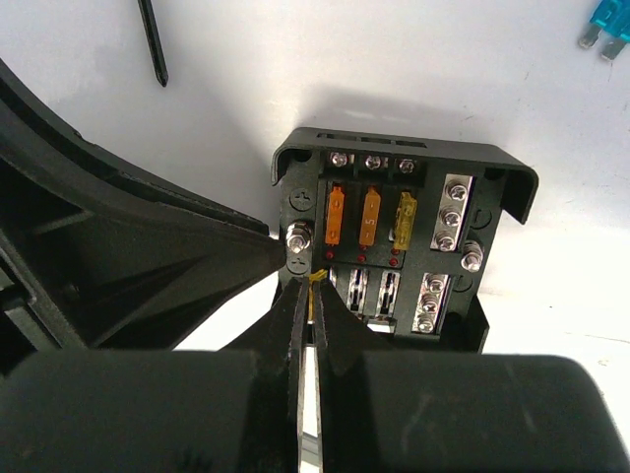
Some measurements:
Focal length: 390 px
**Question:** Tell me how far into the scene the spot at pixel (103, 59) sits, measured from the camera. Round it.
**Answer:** The z-distance from the camera to the spot at pixel (103, 59) is 15 cm.

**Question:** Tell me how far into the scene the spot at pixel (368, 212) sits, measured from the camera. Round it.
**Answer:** The z-distance from the camera to the spot at pixel (368, 212) is 13 cm.

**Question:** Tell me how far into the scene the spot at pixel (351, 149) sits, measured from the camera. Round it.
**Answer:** The z-distance from the camera to the spot at pixel (351, 149) is 12 cm.

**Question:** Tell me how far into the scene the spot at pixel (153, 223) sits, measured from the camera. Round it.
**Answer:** The z-distance from the camera to the spot at pixel (153, 223) is 11 cm.

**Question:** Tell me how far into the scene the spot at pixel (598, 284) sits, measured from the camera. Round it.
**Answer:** The z-distance from the camera to the spot at pixel (598, 284) is 17 cm.

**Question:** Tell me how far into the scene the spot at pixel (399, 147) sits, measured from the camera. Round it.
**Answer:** The z-distance from the camera to the spot at pixel (399, 147) is 13 cm.

